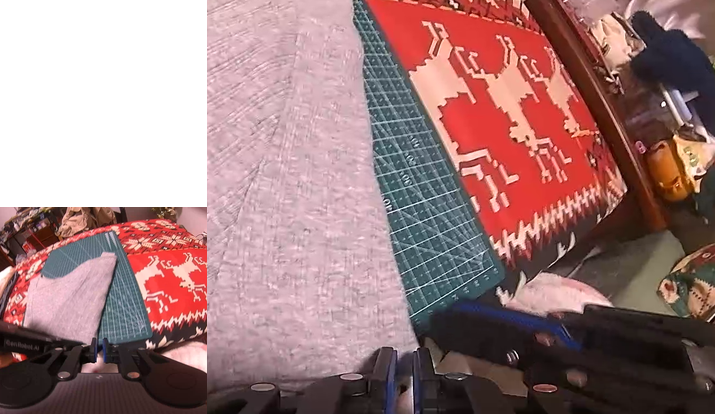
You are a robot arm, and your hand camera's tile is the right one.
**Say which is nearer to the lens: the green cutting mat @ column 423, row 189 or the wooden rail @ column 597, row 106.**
the green cutting mat

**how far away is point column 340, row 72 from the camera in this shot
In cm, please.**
18.9 cm

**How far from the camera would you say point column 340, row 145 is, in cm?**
17.5 cm

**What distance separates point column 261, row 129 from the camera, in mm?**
143 mm

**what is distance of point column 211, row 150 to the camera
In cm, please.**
12.5 cm

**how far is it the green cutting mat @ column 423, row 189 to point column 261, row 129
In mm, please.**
105 mm

